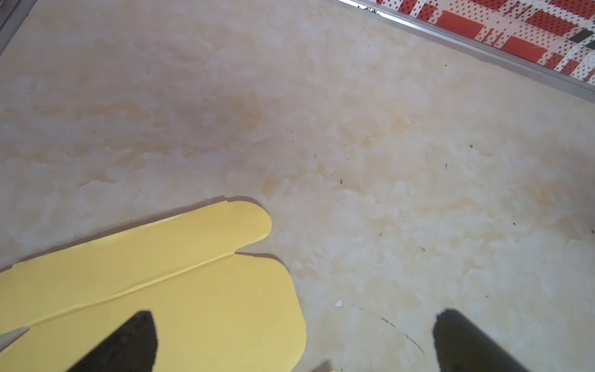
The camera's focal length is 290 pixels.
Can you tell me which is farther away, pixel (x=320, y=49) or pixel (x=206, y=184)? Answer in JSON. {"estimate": "pixel (x=320, y=49)"}
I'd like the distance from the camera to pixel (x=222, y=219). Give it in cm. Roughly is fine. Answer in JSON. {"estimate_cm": 25}
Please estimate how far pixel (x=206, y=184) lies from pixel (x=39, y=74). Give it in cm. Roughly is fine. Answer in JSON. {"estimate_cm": 17}
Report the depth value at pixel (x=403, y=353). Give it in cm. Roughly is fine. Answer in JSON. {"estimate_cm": 26}
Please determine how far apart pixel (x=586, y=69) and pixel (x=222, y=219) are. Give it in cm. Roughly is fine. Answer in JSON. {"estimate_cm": 60}
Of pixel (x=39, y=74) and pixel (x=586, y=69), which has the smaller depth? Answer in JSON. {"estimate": "pixel (x=39, y=74)"}
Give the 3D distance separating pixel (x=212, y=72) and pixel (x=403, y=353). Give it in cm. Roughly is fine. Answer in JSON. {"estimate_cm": 30}
